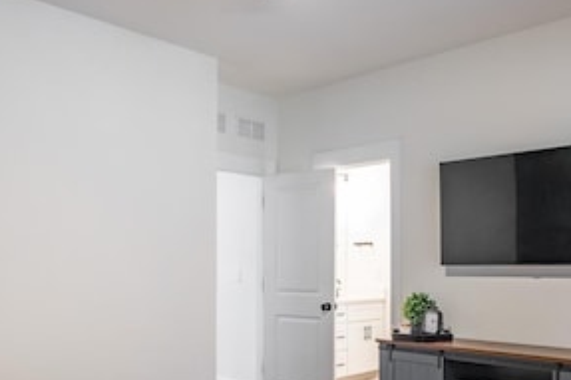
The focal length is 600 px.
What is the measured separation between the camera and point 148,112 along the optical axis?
391 centimetres

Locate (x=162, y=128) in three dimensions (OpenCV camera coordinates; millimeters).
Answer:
(-782, -372, 3960)

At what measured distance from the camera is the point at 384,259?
677 cm

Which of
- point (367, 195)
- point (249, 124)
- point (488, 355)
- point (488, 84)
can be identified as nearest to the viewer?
point (488, 355)

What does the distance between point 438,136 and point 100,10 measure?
7.43ft

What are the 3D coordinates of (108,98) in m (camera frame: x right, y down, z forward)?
(-1.05, -0.52, 3.73)

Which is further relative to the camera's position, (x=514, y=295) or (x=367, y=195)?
(x=367, y=195)

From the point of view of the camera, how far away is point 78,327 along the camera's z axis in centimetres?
339

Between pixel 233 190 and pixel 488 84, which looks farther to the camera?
pixel 233 190

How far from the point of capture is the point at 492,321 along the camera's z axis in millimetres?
3701

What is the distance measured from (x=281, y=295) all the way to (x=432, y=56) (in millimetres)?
2188

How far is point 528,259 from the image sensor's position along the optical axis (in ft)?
11.4

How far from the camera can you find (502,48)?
389 centimetres

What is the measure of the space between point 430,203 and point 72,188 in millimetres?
2330

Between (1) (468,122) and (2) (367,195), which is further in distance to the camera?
(2) (367,195)

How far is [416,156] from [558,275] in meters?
1.30

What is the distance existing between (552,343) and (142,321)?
8.22ft

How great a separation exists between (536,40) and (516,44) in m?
0.13

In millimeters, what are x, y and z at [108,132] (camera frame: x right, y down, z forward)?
(-1045, -321, 3688)

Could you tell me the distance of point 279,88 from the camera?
16.6 feet

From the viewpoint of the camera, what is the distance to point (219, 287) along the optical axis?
567 centimetres

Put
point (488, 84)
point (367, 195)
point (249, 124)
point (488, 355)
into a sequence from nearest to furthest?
point (488, 355) → point (488, 84) → point (249, 124) → point (367, 195)

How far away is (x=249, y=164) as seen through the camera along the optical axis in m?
5.10
